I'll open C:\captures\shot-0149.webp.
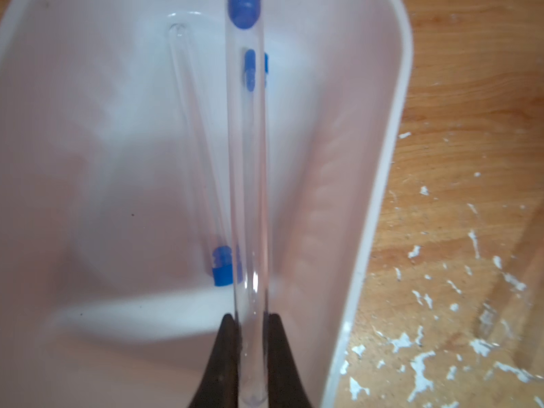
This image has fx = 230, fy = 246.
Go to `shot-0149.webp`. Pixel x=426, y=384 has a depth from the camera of 0.177 m.
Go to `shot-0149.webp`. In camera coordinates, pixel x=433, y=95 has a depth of 0.192 m.
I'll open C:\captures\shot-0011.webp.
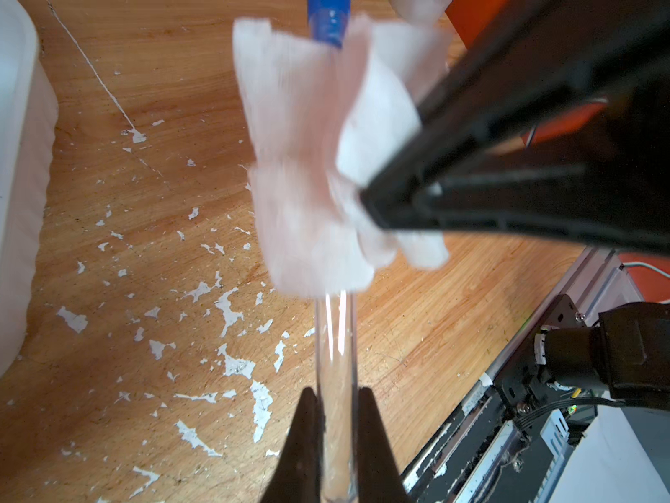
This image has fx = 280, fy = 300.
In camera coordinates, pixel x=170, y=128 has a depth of 0.253 m.
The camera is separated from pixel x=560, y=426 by 0.335 m.
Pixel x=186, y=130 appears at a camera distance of 0.258 m.
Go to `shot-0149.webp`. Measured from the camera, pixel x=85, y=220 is 0.131 m away.
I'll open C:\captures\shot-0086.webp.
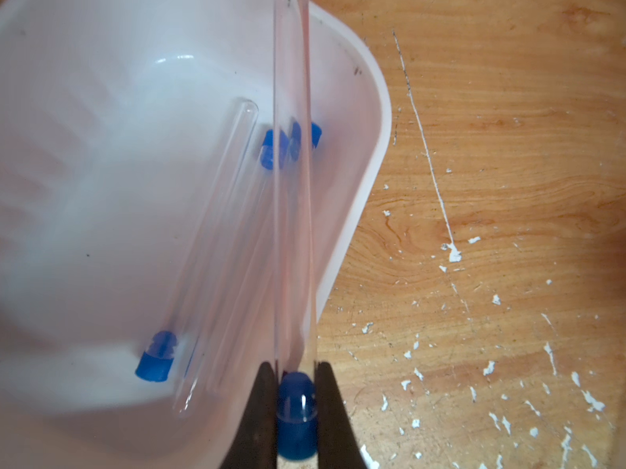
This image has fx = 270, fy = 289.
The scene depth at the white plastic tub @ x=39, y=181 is 0.133 m.
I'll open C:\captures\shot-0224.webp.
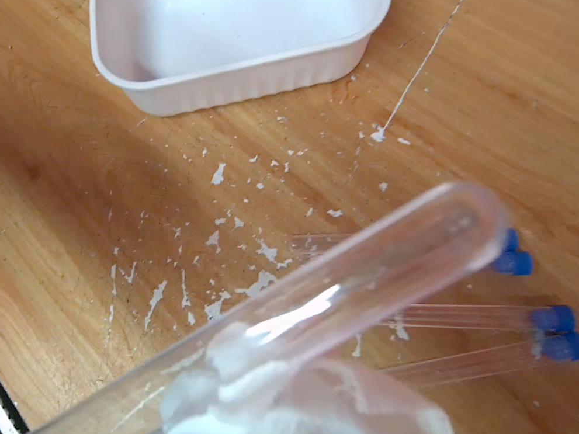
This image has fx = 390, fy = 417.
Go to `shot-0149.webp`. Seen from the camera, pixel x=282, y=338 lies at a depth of 0.081 m.
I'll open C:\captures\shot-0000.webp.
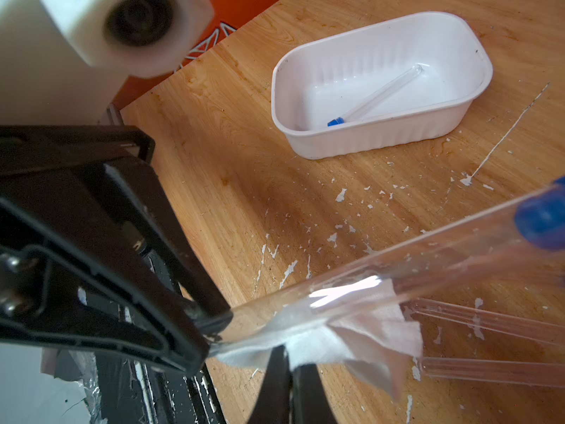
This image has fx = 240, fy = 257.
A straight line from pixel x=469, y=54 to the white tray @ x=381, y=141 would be 0.134 m long.
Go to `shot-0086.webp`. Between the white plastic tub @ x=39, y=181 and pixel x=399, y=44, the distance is 0.263 m.
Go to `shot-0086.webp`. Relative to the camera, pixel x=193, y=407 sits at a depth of 0.145 m.
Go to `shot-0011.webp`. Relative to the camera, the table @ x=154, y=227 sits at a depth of 0.227 m.
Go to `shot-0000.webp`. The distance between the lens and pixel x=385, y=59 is 0.350 m.
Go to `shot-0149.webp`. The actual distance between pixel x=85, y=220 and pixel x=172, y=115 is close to 0.080 m.
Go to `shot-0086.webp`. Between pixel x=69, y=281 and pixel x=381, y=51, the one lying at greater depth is pixel x=381, y=51.
